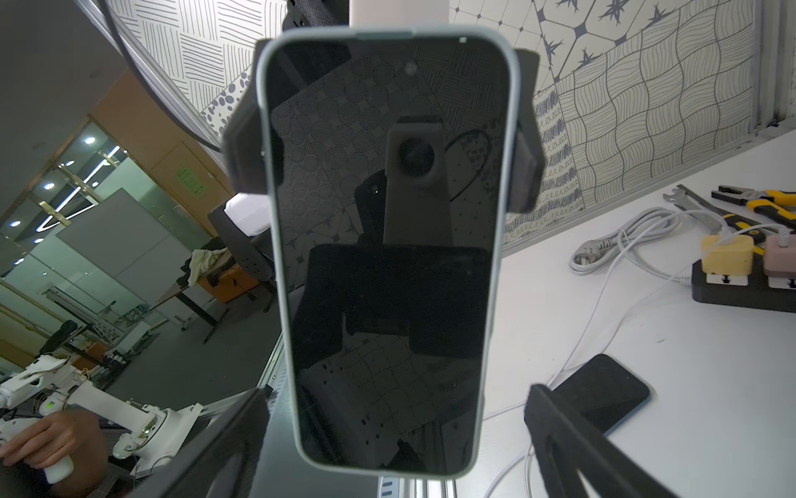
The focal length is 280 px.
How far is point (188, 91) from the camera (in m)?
0.60
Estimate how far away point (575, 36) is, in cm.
50.9
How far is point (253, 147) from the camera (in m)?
0.08
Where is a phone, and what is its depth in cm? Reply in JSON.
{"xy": [388, 109], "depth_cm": 8.2}
